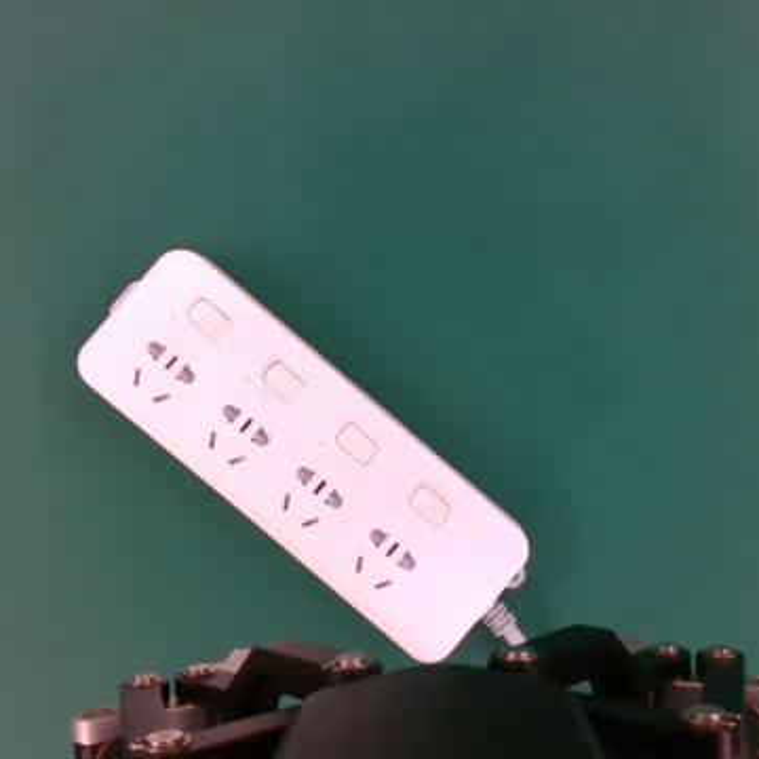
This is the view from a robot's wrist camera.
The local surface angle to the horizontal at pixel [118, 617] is 0 deg.
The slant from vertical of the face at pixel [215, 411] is 89 deg.
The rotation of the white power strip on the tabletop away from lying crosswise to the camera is 40 deg.
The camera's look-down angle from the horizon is 87 deg.
